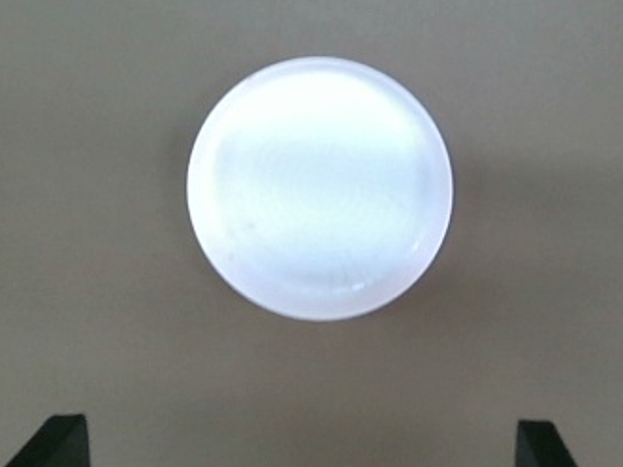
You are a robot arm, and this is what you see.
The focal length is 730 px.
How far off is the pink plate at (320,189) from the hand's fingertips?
about 36.1 centimetres
